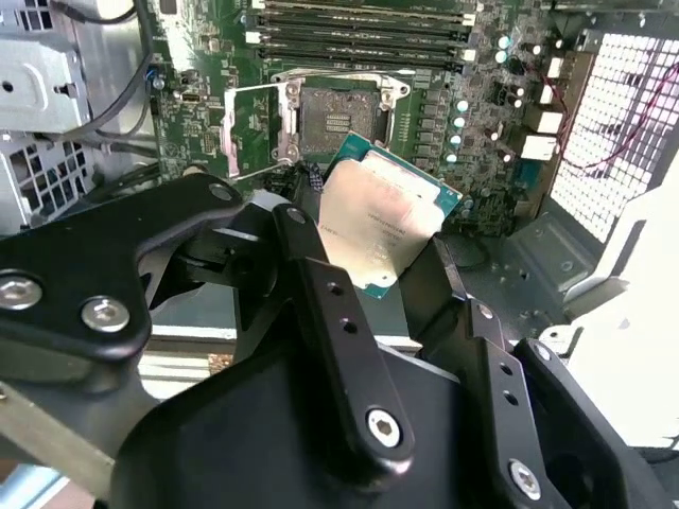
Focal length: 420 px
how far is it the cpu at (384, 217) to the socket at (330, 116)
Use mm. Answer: around 197 millimeters
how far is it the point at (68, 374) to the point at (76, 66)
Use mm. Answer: around 242 millimeters
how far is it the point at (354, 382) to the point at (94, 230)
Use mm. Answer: around 56 millimeters
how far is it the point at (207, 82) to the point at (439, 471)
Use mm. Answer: around 311 millimeters
